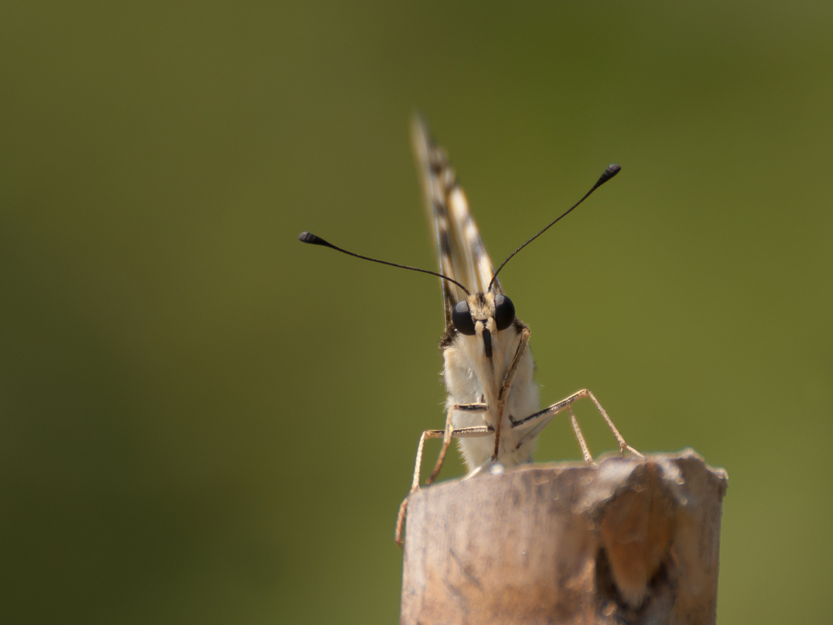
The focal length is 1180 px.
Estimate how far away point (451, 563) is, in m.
0.047
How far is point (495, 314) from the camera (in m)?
0.065
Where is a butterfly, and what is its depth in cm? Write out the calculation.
Location: (480, 335)
Endpoints: (420, 118), (510, 465)
Size in the image = √((510 - 420)² + (465 - 118)²) = 358 px
Physical size ≈ 2.1 cm
Distance from the camera = focal length · physical size / size in the image = 1180 · 2.1 / 358 = 6.9 cm
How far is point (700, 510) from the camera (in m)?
0.046
